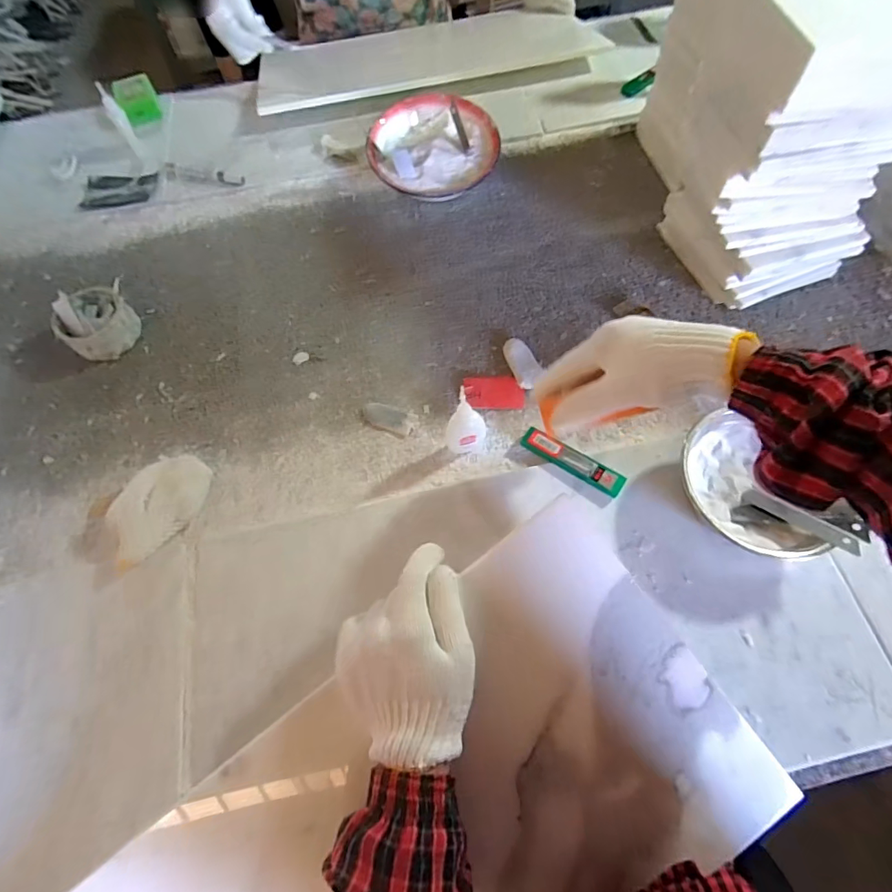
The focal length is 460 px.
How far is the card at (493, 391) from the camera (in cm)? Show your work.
Edges: (464, 393), (525, 393)
Real size ≈ 7.2 cm
Size in pixels = 525 − 464 = 61 px
Depth = focal length × real size / size in pixels = 460 × 7.2 / 61 = 54.3 cm
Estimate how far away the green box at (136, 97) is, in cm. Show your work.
Edges: (128, 76), (145, 126)
Real size ≈ 9.0 cm
Size in pixels = √((145 − 128)² + (126 − 76)²) = 53 px
Depth = focal length × real size / size in pixels = 460 × 9.0 / 53 = 78.1 cm
